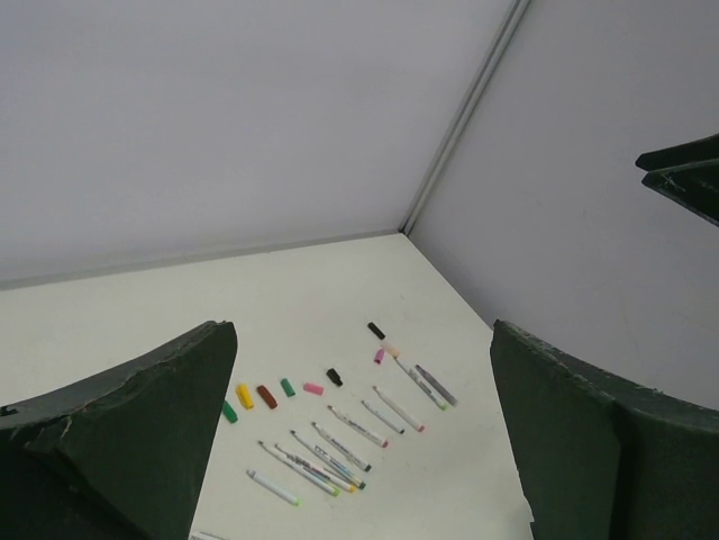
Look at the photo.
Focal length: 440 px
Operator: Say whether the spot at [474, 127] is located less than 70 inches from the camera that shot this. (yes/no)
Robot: yes
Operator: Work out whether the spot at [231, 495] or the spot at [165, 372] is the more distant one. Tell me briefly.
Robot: My answer is the spot at [231, 495].
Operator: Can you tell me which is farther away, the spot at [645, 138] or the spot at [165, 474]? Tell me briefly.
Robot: The spot at [645, 138] is further.
